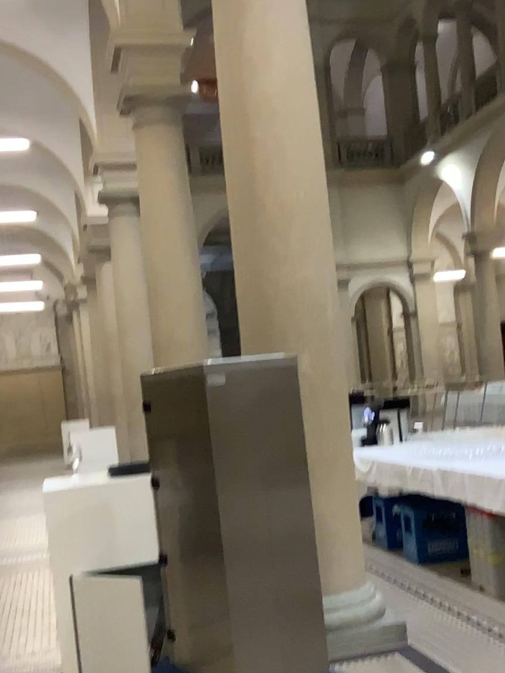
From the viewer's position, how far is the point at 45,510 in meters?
4.45

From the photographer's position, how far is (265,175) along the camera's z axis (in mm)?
4787

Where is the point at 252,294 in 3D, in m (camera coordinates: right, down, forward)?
(0.00, -0.21, 4.82)

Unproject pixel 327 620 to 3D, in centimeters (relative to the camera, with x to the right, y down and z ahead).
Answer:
(37, 140, 454)

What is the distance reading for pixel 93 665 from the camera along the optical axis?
14.1 feet

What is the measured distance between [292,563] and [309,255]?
1.75 m

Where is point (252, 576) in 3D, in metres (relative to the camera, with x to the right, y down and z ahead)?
(0.00, 0.91, 3.54)

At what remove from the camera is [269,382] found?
364cm

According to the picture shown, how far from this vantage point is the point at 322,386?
484 cm

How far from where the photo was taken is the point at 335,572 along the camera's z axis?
4.81 meters

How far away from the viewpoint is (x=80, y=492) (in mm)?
4469

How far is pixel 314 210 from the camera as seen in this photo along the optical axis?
4812 mm

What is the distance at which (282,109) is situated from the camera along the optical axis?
4.82 metres

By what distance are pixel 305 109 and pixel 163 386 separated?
183 cm
